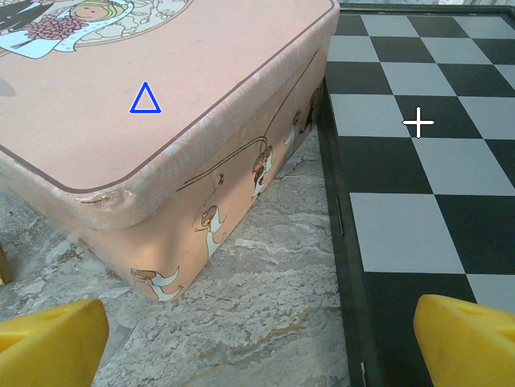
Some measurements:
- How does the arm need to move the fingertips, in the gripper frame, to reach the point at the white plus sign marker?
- 3.6 inches to the right, 1.3 inches up, 4.4 inches forward
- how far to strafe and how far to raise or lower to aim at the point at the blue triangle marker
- 1.7 inches to the left, 2.1 inches up
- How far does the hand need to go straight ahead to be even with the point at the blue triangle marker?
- 2.1 inches
